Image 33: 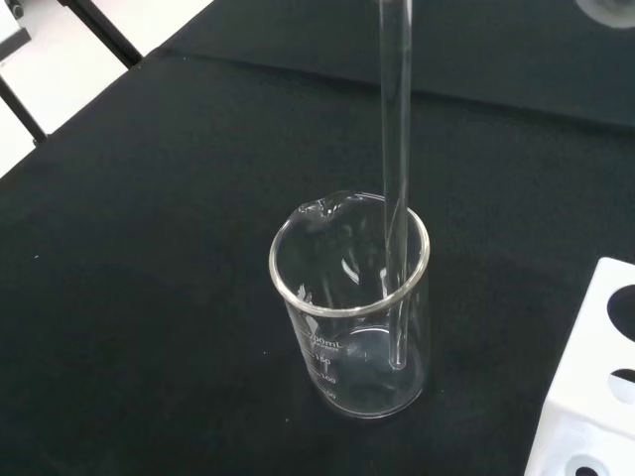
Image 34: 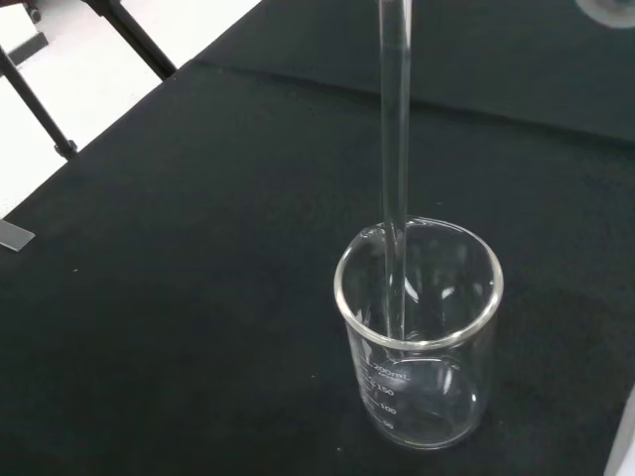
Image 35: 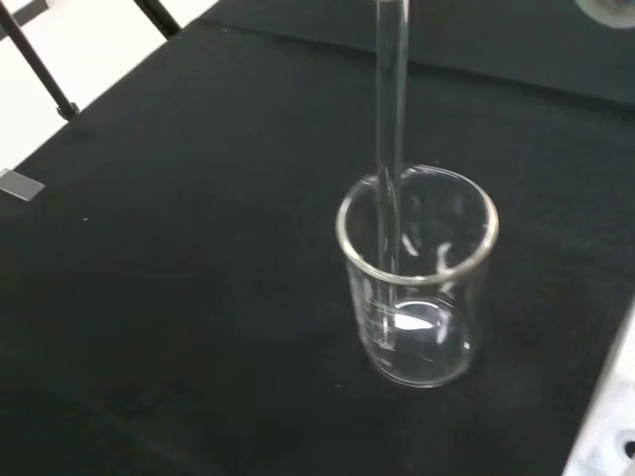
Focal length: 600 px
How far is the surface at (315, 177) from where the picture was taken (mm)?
about 426 mm
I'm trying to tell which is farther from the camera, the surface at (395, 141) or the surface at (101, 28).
the surface at (101, 28)
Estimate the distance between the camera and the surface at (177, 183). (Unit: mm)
about 441 mm
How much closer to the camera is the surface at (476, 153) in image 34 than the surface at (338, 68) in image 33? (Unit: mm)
81 mm
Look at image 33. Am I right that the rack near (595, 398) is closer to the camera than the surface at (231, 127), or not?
yes
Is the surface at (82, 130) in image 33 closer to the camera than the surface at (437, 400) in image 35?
no
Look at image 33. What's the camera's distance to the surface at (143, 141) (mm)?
about 490 mm
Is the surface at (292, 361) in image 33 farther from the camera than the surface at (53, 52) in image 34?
no
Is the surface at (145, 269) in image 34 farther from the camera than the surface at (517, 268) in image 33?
yes
